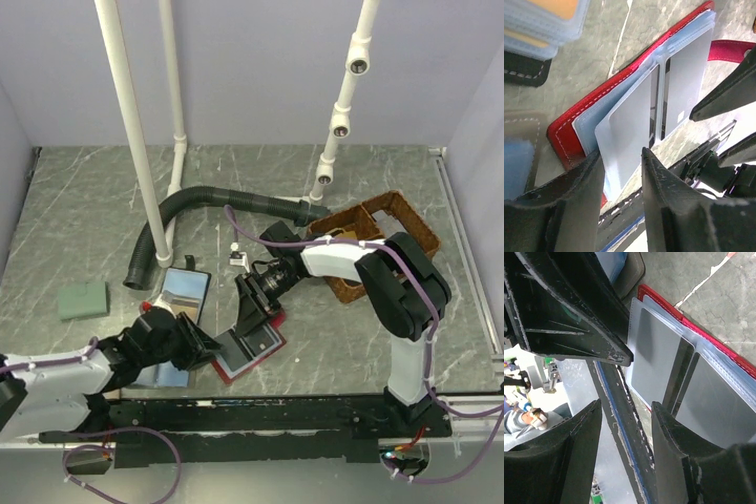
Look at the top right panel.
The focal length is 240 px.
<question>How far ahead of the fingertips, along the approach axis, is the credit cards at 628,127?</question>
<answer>13 mm.</answer>
